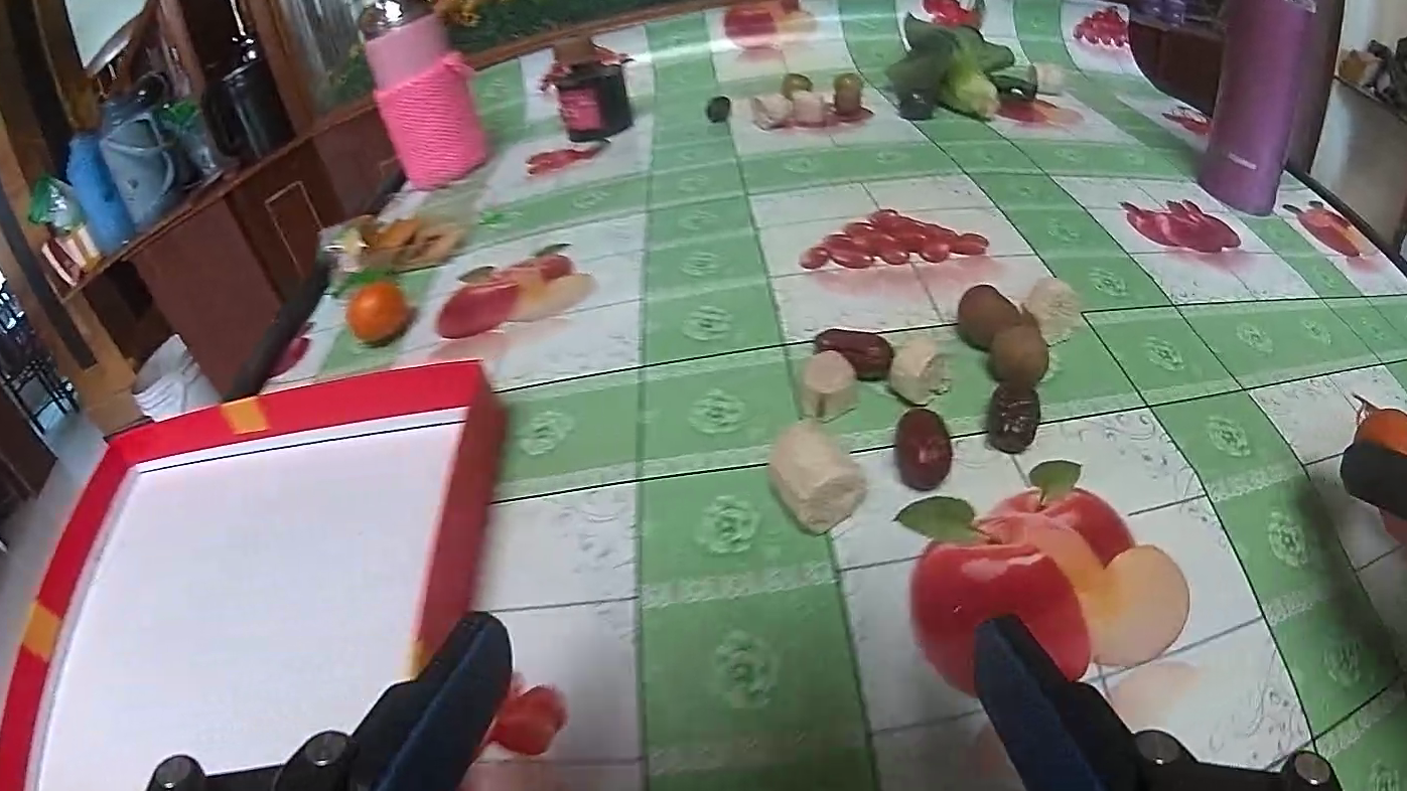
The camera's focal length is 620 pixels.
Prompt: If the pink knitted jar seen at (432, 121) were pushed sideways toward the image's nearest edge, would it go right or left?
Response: left

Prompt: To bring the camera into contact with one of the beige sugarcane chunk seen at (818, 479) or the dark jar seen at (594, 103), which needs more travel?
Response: the dark jar

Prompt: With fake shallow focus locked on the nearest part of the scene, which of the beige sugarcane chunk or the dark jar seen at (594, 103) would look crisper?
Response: the beige sugarcane chunk

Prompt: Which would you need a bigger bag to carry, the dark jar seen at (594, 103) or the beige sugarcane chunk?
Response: the dark jar

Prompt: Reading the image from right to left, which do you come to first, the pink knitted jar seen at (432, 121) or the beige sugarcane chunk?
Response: the beige sugarcane chunk

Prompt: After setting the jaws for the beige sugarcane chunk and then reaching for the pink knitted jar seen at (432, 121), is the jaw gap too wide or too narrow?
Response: too narrow

